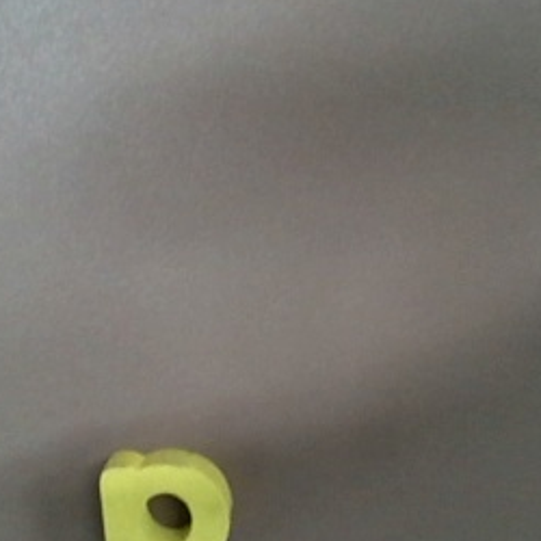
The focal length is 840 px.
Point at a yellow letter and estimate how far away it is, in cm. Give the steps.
Pixel: (137, 479)
Endpoints: (102, 511), (230, 511)
Apparent size = 230 − 102 = 128 px
Physical size ≈ 2.5 cm
Distance = focal length × physical size ÷ apparent size = 840 × 2.5 ÷ 128 = 16.4 cm
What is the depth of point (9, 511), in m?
0.176
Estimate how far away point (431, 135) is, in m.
0.150
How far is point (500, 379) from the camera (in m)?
0.161
